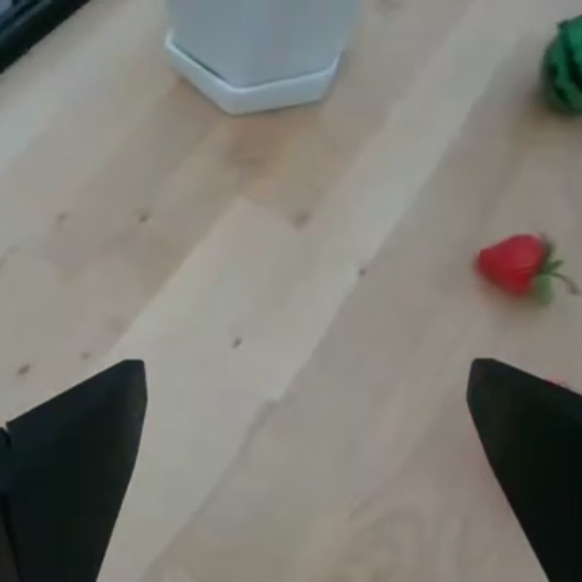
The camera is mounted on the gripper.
Distance from the fingertips to the small red strawberry: 0.228m.
In the wrist view, the vertical jog that puts the tool tip in line with the white hexagonal pot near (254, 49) is 0.088m up.
To be in line with the white hexagonal pot, the fingertips should slide 0.017m to the left.
The picture puts the white hexagonal pot at a depth of 0.315m.
